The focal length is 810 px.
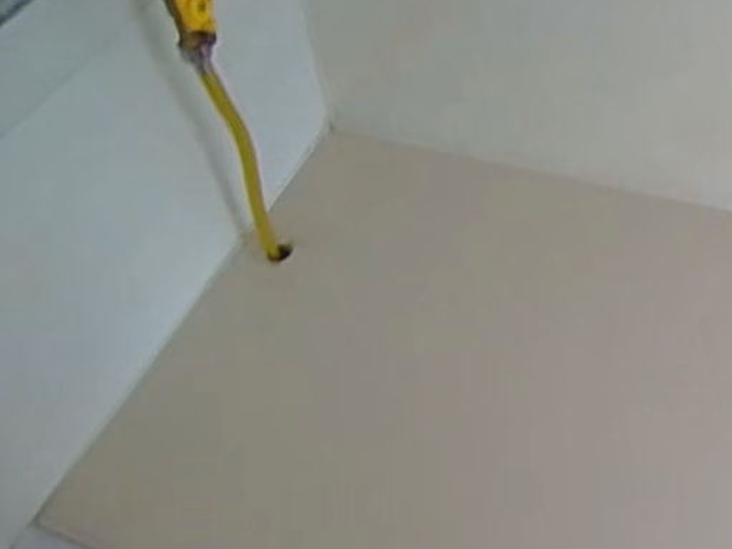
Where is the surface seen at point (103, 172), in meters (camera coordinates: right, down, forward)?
(-0.269, -0.107, 0.863)

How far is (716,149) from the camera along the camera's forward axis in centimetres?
81.5

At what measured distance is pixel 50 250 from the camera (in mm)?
794

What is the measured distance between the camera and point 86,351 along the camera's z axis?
0.829 m

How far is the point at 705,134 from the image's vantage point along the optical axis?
81.2 centimetres

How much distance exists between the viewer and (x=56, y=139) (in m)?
0.802

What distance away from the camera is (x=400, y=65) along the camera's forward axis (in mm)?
908

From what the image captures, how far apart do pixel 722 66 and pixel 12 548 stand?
2.559ft

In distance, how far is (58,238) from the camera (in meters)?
0.804

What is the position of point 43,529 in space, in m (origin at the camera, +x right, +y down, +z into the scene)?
(-0.274, 0.218, 0.733)

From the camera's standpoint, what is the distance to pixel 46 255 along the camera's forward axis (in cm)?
78.8

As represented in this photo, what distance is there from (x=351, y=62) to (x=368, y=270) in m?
0.239

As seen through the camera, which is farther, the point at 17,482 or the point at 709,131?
the point at 709,131

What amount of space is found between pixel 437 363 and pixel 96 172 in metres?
0.410

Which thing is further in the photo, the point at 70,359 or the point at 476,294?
the point at 476,294

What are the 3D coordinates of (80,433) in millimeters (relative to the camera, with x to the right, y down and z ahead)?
(-270, 151, 811)

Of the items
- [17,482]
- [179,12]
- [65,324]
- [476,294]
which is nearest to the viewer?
[179,12]

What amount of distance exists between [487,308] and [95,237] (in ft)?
1.392

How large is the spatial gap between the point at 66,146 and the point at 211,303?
20.6 cm

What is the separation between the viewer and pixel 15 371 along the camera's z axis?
2.458ft

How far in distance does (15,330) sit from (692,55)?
2.266ft

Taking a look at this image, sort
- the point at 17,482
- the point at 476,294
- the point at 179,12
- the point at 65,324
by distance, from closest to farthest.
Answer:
the point at 179,12
the point at 17,482
the point at 65,324
the point at 476,294

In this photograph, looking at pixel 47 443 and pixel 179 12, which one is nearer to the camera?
pixel 179 12
